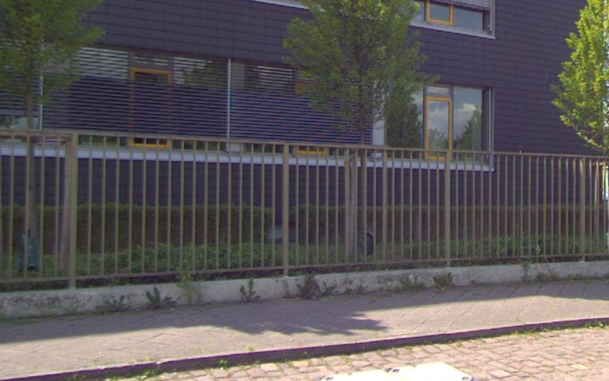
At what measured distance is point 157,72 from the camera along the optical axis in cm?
2015

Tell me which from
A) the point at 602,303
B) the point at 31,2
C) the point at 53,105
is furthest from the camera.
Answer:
the point at 53,105

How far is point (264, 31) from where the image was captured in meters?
18.0

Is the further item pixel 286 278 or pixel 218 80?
pixel 218 80

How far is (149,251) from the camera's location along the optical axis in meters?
9.02

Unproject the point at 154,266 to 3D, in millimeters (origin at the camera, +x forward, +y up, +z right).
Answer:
(9016, -869, -1744)

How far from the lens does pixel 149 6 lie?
55.4ft

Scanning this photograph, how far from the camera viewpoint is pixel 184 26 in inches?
680

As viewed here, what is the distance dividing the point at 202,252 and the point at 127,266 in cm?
90

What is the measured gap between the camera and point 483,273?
10.4 metres

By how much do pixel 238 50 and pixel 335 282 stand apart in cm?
974

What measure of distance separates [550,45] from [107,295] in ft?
57.8

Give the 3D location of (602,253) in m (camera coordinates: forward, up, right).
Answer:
(11.13, -0.99, 4.82)

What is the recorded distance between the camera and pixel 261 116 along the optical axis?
1816cm

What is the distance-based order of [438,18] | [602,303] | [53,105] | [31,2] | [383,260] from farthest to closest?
[438,18] → [53,105] → [383,260] → [31,2] → [602,303]

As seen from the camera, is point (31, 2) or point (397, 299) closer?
point (397, 299)

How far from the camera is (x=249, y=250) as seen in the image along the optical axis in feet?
31.3

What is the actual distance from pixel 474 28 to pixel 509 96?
7.32 feet

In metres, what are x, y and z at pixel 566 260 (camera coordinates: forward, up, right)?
(10.94, -1.07, 4.14)

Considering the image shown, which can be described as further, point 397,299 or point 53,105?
point 53,105

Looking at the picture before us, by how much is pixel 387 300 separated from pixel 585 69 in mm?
7343

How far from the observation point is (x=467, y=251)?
1086cm

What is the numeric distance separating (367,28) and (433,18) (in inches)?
388
